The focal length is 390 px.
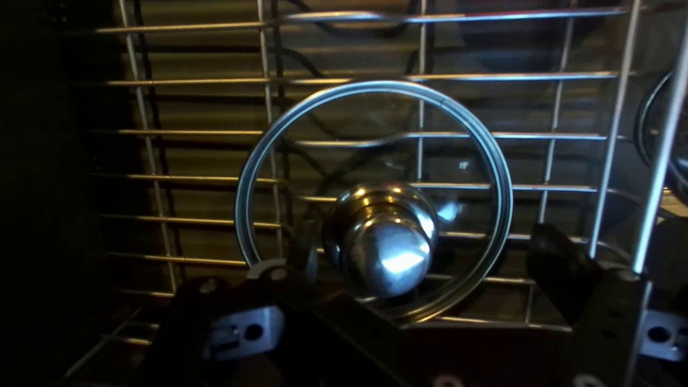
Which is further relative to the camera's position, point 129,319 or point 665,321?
point 129,319

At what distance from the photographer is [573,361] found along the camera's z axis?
74 millimetres

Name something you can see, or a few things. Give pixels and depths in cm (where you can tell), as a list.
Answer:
- lid (467,124)
- shiny knob (390,252): 17.6 cm
- dish rack (613,129): 17.4 cm

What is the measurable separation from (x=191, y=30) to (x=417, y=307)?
0.715ft

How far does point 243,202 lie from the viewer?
0.679ft

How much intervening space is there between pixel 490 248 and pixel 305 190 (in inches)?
4.85

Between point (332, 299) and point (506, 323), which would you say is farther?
point (506, 323)

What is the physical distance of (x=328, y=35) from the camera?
23.5 cm

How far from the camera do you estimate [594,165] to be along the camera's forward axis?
23.5cm

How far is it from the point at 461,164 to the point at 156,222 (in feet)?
0.713

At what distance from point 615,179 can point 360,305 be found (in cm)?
21.2

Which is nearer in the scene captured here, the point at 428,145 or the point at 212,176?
the point at 428,145

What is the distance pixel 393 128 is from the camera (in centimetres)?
24.6

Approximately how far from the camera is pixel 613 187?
0.771ft

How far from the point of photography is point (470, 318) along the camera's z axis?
0.894ft

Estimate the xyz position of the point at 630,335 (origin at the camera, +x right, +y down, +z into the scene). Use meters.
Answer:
(0.061, 0.030, 0.085)

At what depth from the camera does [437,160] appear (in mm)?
248

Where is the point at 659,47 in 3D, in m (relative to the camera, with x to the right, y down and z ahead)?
(0.169, -0.079, 0.213)
